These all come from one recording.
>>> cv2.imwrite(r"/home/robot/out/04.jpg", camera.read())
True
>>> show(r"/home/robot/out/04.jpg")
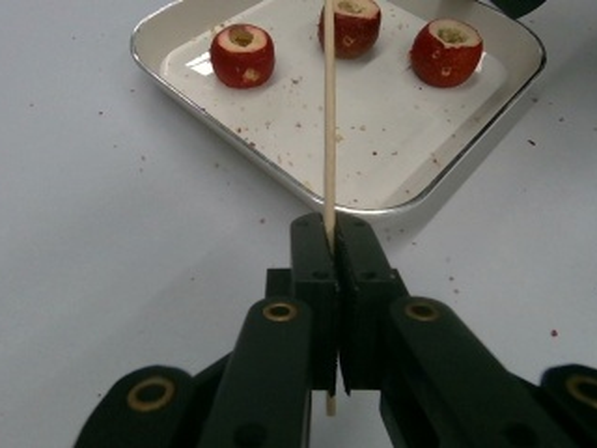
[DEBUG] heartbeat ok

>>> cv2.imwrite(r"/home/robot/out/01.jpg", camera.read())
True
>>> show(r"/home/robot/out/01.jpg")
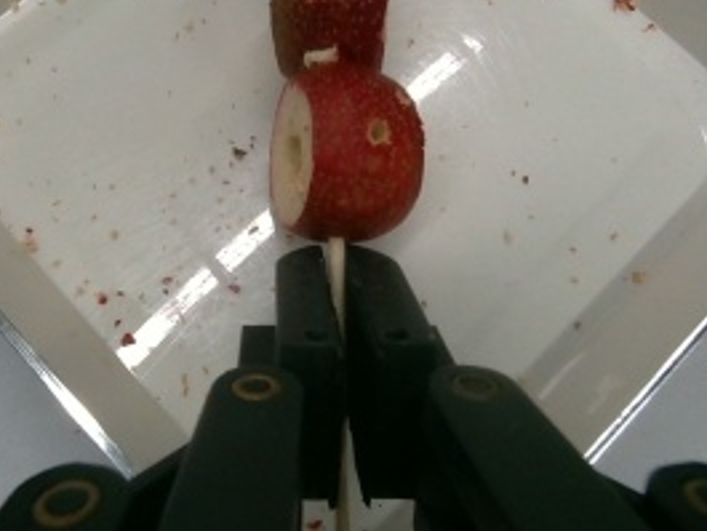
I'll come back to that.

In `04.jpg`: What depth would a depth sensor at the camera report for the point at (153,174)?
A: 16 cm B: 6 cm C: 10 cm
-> A
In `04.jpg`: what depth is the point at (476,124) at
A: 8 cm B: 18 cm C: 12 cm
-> B
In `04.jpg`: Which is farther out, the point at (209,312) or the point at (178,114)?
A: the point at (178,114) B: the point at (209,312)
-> A
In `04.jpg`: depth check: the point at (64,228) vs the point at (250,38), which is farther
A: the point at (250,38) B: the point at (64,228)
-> A
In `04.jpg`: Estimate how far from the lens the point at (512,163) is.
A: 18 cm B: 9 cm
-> A
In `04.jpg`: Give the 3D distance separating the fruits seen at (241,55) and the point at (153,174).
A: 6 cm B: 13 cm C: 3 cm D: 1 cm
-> A
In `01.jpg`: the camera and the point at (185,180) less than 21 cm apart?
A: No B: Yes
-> B
